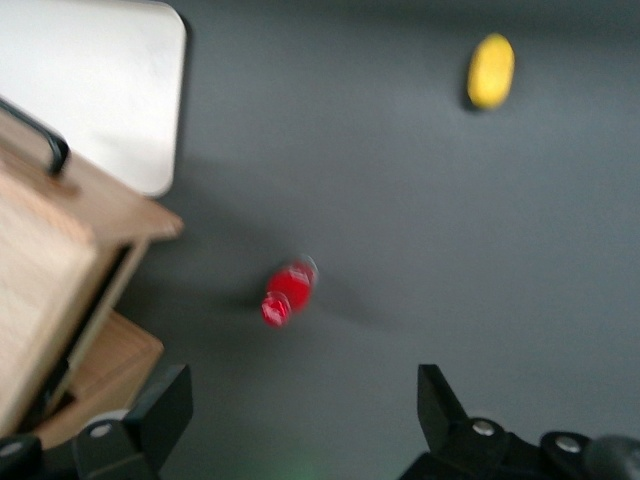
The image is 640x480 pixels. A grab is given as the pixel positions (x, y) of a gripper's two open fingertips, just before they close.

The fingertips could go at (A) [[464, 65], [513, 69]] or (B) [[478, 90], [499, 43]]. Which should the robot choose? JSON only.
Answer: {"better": "A", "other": "too_narrow"}

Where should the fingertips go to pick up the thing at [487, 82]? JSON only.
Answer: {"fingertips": [[462, 68], [512, 78]]}

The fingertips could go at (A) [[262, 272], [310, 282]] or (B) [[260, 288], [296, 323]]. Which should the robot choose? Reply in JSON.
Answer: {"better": "B", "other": "misses"}

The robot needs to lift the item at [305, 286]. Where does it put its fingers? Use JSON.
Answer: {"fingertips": [[262, 286], [304, 309]]}

